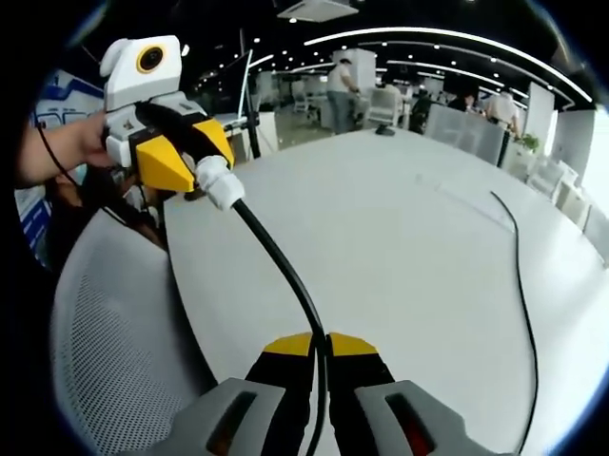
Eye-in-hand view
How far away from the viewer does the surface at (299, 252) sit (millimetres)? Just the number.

300

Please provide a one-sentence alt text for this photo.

Two yellow-tipped grippers handle a black cable with a white fitting above a white table in an office.

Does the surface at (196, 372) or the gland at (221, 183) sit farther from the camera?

surface at (196, 372)

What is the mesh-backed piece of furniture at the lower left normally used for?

Sitting

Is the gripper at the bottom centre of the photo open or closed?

Closed on a black cable

